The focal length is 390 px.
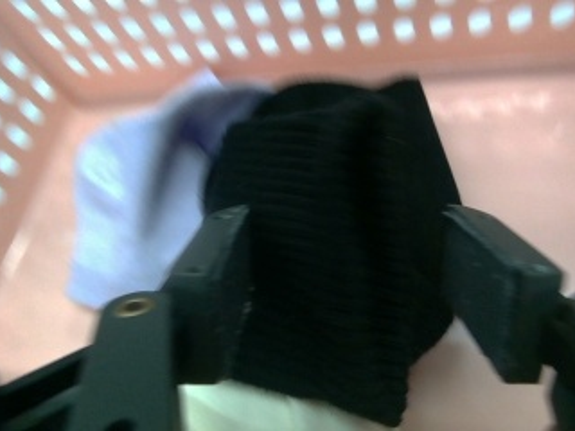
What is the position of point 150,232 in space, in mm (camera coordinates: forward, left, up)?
(139, 47, -6)

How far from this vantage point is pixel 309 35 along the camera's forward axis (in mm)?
168

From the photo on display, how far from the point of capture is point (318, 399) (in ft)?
0.323

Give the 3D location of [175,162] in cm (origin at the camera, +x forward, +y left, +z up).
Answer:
(13.7, 3.8, 1.8)

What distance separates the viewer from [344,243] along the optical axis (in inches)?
3.50

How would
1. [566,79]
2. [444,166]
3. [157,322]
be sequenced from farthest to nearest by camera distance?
[566,79] > [444,166] > [157,322]

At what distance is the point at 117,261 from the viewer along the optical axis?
145 millimetres

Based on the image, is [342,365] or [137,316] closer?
[137,316]

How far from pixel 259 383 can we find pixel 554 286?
0.236 ft

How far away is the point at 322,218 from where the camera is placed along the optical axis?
9.0 cm

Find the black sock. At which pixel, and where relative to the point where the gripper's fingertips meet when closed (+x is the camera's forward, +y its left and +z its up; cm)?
(340, 243), offset (-2.3, 0.5, 0.0)

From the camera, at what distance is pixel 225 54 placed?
18.5 centimetres

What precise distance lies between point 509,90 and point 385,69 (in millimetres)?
54

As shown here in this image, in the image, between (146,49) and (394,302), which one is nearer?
(394,302)

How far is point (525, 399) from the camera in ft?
0.367

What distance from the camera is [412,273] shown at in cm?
9.1

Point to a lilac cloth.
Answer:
(124, 196)

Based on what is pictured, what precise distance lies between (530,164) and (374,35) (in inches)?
3.25

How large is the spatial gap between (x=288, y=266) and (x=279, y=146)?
2.9 centimetres
